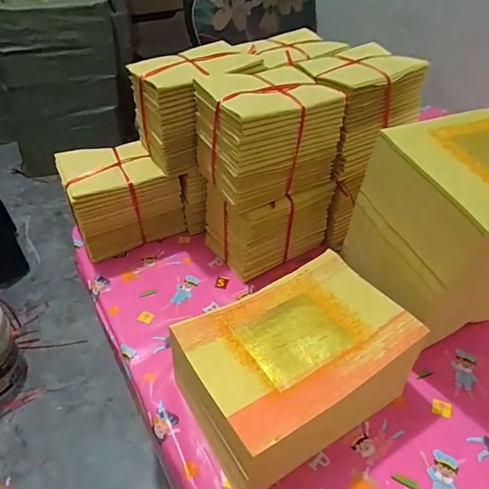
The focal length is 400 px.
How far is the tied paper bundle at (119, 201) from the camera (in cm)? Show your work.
Endpoints: (78, 149), (116, 256)
Actual span ≈ 18.8 cm
Span in pixels = √((116 − 78)² + (256 − 149)²) = 114 px
Depth = focal length × actual span ÷ span in pixels = 400 × 18.8 ÷ 114 = 66.0 cm
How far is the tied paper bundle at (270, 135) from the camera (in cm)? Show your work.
Endpoints: (196, 137), (340, 137)
Actual span ≈ 19.8 cm
Span in pixels = 340 − 196 = 144 px
Depth = focal length × actual span ÷ span in pixels = 400 × 19.8 ÷ 144 = 55.0 cm
